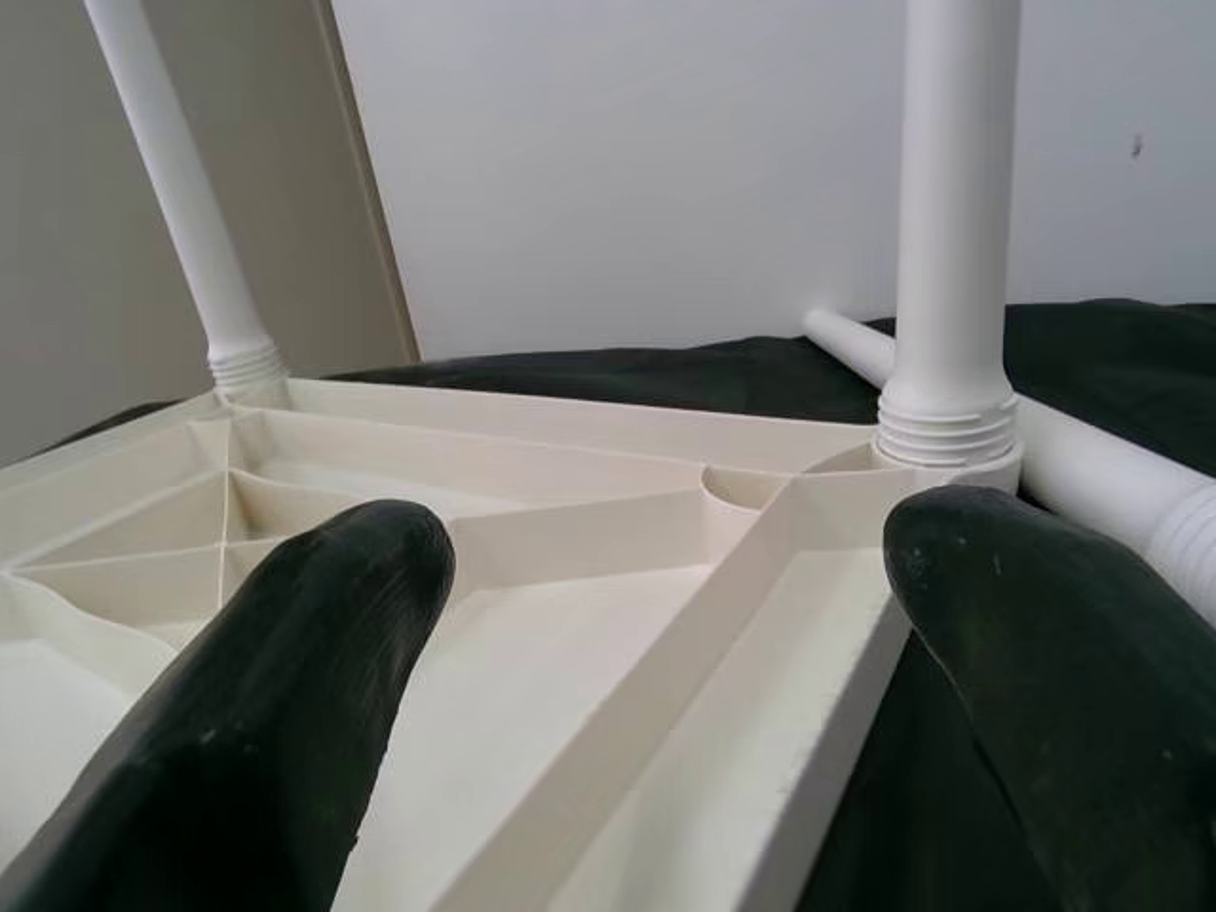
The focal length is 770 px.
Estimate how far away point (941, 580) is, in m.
0.089
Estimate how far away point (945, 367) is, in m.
0.257
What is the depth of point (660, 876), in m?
0.146
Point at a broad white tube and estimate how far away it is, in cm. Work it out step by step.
Position in the image: (242, 356)
Endpoints: (159, 198), (208, 178)
Span in pixels = sqrt((208 - 159)**2 + (198 - 178)**2) = 53 px
Actual span ~ 3.3 cm
Depth = focal length * actual span / span in pixels = 770 * 3.3 / 53 = 47.9 cm
